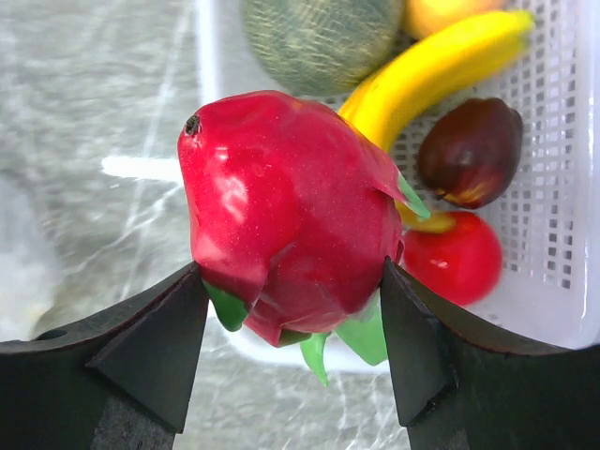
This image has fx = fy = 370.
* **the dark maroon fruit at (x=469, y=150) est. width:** 7.2 cm.
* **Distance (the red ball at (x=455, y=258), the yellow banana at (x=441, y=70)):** 13.6 cm.
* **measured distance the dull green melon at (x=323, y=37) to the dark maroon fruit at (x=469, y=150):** 13.1 cm.
